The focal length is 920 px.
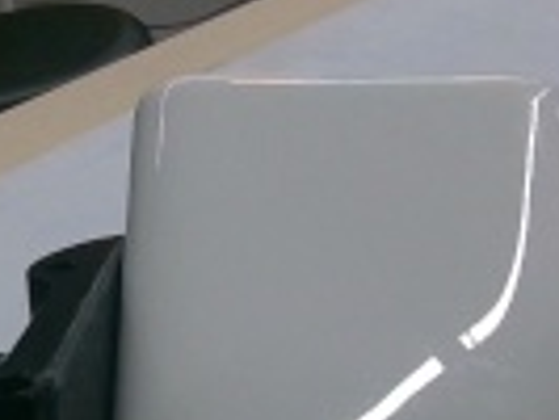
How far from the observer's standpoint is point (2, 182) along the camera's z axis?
42.0 cm

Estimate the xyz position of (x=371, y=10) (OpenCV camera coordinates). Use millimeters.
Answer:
(54, -115, 549)

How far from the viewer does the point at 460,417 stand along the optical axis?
0.087 meters

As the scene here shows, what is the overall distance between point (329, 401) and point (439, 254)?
0.019 m

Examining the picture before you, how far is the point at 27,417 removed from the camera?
7.1 cm

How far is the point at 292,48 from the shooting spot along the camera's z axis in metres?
0.512

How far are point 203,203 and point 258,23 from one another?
1.656 feet

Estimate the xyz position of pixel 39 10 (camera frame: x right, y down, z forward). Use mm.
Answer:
(-306, -252, 1187)

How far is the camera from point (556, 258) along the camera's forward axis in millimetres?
93

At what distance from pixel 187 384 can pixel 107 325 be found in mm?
10

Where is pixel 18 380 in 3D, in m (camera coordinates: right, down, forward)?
(-0.021, 0.014, 0.073)

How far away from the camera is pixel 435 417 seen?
87mm

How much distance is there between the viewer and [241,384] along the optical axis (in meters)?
0.089

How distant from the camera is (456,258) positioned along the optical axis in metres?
0.093

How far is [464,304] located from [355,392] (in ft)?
0.047

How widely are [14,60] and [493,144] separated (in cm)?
104.7

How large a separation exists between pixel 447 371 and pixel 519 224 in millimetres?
17

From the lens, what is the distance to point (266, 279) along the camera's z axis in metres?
0.094
